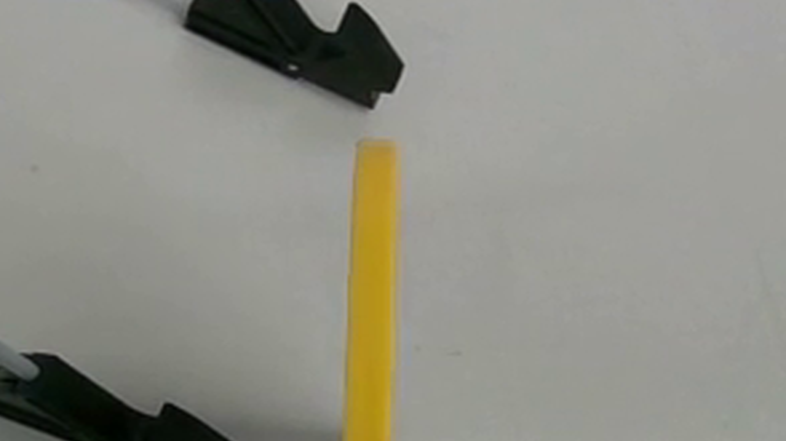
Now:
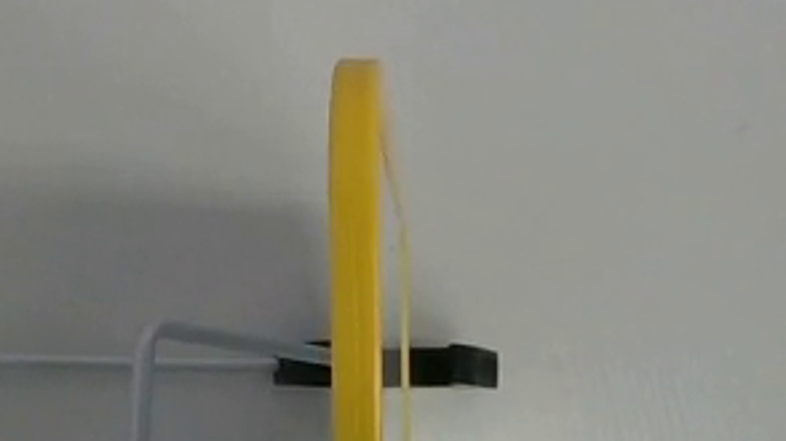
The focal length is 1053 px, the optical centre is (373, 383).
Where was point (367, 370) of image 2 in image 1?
moved
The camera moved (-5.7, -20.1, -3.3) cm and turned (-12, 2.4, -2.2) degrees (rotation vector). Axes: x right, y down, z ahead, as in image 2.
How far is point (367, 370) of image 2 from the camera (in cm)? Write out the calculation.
In image 1: it moved, so can't triangulate
Depth: about 12.0 cm
